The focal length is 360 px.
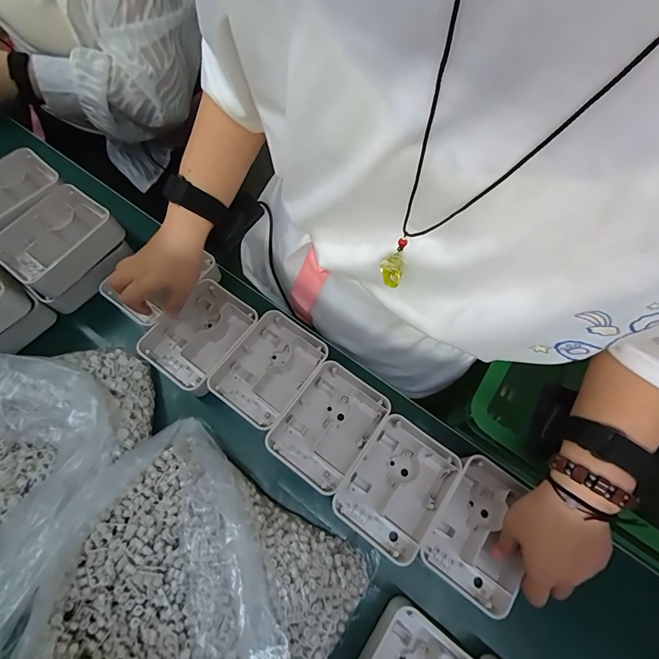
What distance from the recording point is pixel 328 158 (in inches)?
8.71

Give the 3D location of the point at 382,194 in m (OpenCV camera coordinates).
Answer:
(0.032, -0.081, 0.218)

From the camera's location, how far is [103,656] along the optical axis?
0.322 m

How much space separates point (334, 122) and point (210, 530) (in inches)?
13.60

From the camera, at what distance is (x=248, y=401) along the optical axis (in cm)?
45.2

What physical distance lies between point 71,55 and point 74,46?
20 millimetres

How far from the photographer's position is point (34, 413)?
1.239ft

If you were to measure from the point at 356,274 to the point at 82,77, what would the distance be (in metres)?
0.640

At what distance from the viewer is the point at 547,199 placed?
0.540 feet

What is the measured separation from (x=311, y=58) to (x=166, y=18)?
0.622 metres

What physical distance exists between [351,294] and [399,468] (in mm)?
221

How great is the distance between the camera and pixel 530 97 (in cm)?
14.5

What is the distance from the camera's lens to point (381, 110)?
0.580ft

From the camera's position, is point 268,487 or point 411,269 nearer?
point 411,269

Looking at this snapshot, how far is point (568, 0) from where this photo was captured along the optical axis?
0.395ft

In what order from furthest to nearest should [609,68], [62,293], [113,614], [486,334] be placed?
1. [62,293]
2. [113,614]
3. [486,334]
4. [609,68]

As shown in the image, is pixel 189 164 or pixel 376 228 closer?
pixel 376 228

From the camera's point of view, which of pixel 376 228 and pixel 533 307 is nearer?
pixel 533 307

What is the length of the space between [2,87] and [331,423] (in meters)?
0.747

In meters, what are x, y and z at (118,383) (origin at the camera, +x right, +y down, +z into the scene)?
(-0.242, 0.062, 0.415)

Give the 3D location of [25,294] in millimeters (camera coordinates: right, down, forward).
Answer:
(-362, -42, 431)

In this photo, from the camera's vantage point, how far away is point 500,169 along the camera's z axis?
170mm

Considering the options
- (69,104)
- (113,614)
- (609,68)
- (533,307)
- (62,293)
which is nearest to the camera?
(609,68)
